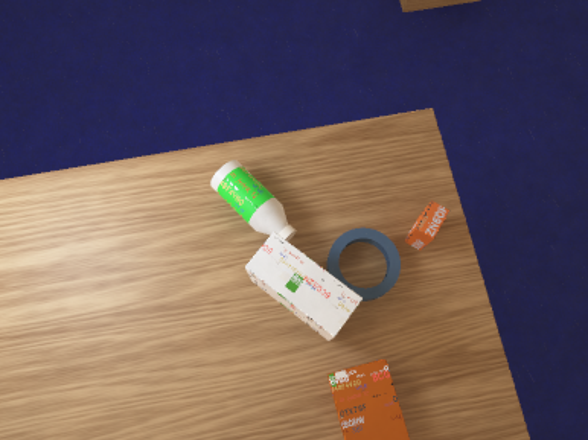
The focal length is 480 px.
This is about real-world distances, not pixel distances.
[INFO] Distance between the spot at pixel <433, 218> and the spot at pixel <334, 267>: 15.8 centimetres
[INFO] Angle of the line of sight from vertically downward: 17°
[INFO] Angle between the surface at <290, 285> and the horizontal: 0°
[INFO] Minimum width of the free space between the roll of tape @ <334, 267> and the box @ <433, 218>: 2.3 centimetres
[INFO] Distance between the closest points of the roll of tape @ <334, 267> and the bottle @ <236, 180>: 5.8 centimetres
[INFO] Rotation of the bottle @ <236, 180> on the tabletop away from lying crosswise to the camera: 46°
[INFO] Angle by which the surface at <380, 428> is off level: 0°
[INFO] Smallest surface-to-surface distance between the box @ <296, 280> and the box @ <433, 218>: 13.2 centimetres
